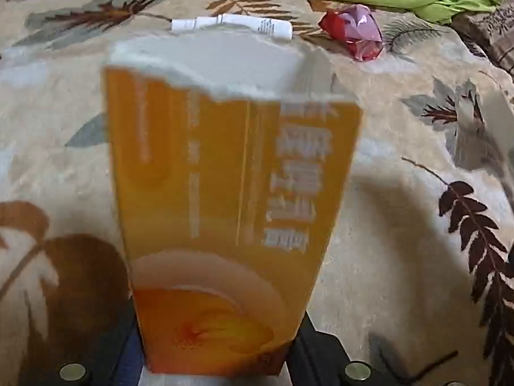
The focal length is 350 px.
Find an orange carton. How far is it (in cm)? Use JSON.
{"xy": [234, 130], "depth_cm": 5.9}
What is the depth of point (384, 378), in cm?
7.1
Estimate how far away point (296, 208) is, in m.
0.07
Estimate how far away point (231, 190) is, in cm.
6.6
